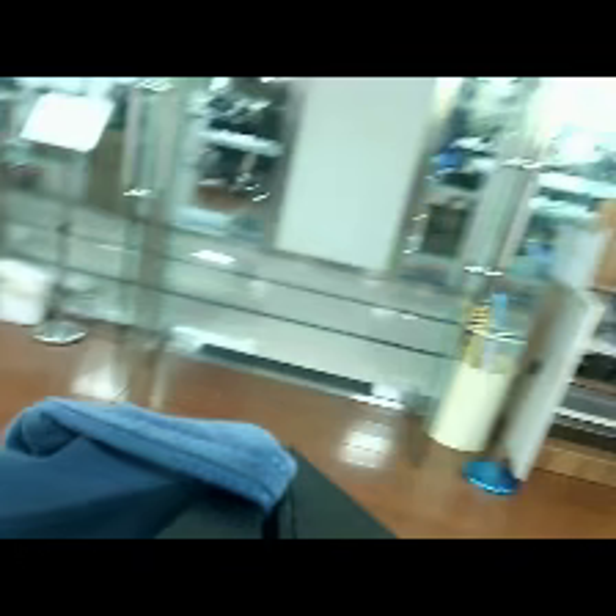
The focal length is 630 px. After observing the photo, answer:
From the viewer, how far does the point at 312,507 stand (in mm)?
151

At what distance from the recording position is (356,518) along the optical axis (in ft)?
0.47
